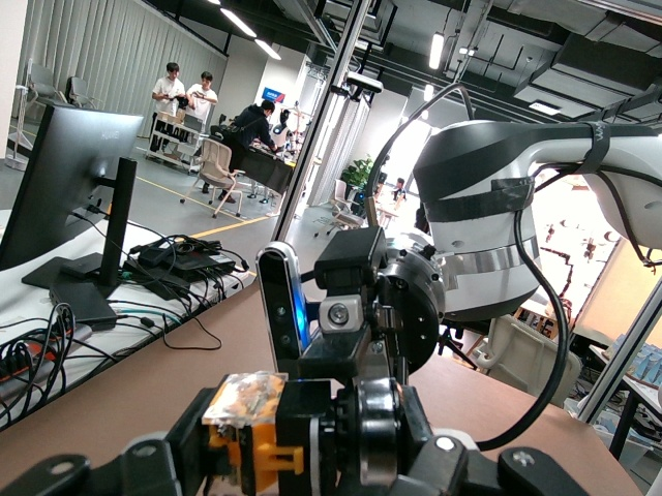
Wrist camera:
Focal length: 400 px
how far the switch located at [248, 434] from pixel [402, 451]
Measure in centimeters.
5.1
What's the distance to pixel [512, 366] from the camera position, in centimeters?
218.0
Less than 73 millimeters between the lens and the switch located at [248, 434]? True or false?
False
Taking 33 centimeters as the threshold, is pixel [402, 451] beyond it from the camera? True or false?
False
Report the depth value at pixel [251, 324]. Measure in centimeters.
112.5
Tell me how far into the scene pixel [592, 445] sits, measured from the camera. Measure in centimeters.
123.6
